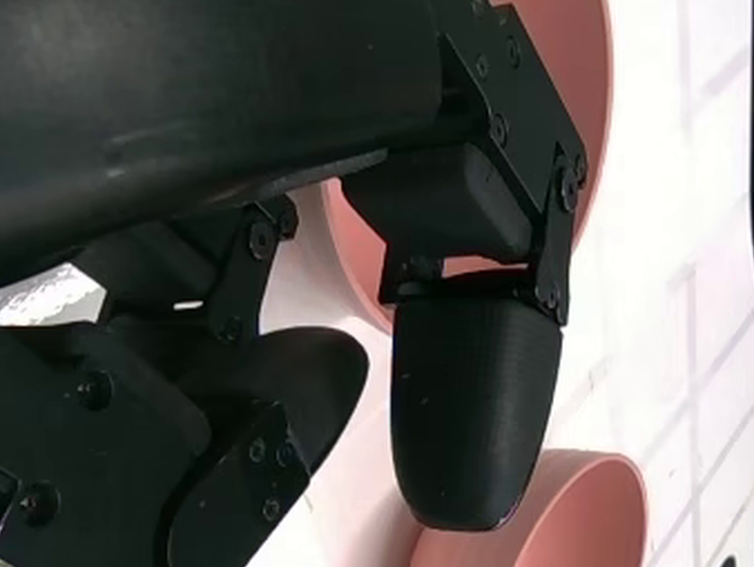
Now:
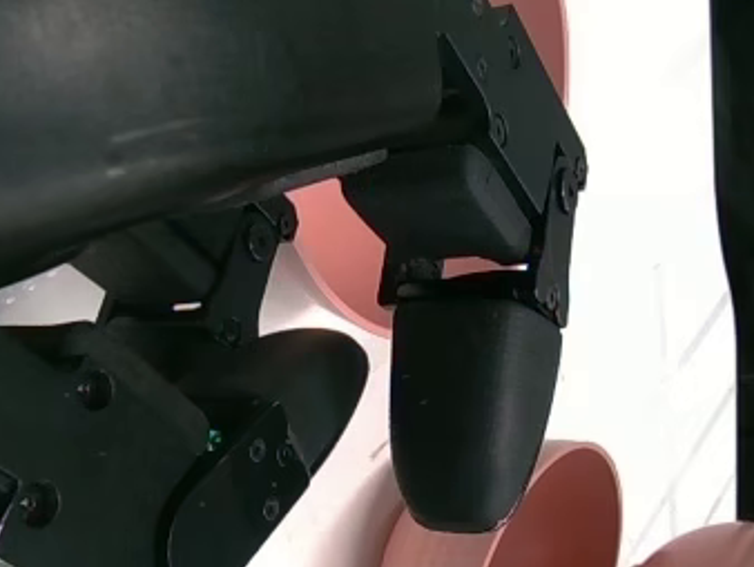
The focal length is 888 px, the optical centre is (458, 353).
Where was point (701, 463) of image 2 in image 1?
[726, 472]
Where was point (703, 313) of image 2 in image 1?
[734, 323]
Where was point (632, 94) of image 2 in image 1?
[671, 106]
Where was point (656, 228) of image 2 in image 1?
[691, 239]
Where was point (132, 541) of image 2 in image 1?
on the gripper
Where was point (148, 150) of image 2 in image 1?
on the gripper
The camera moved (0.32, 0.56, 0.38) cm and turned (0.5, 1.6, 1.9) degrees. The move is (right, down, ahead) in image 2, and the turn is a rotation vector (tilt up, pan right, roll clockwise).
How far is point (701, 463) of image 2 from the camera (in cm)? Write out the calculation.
In image 1: (726, 472)
Lens distortion: small
With the camera's turn undone = (726, 472) rotated by (-0.5, -1.6, -1.9) degrees = (703, 470)
Disparity in y = 470 - 463 = 7 px, too small to triangulate
Depth by eye ~ 64.7 cm
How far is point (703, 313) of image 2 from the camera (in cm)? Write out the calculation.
In image 1: (734, 323)
Lens distortion: small
With the camera's turn undone = (734, 323) rotated by (-0.5, -1.6, -1.9) degrees = (706, 322)
Disparity in y = 322 - 313 = 9 px, too small to triangulate
Depth by eye ~ 58.6 cm
